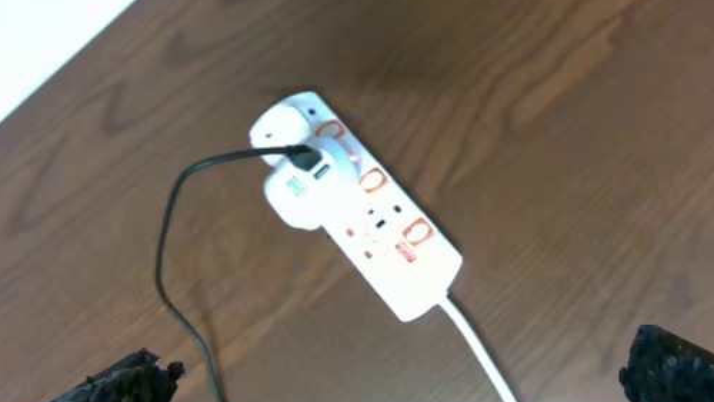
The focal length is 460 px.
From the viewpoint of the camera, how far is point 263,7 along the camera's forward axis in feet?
1.467

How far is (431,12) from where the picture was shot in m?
0.407

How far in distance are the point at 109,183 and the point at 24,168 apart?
0.101 metres

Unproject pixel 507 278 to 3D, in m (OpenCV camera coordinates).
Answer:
(0.117, 0.060, 0.351)

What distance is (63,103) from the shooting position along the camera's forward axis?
48.1cm

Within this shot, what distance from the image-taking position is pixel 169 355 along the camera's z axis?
15.96 inches

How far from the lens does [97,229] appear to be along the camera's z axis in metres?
0.445

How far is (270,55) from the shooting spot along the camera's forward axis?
43.6 centimetres

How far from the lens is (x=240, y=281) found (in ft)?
1.320

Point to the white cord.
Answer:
(500, 386)

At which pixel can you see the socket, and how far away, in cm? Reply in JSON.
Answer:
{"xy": [361, 203], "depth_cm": 36.3}

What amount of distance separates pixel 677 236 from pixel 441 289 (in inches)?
7.03

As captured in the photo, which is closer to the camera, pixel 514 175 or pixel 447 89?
pixel 514 175

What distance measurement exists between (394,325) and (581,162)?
195 mm

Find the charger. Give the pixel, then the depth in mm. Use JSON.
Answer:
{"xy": [162, 238], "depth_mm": 427}

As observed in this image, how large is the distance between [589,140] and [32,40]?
0.508 metres

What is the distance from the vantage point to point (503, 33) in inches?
15.30

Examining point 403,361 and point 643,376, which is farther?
point 403,361

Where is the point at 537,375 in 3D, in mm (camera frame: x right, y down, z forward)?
(134, 129, 333)

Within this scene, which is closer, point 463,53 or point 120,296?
point 463,53
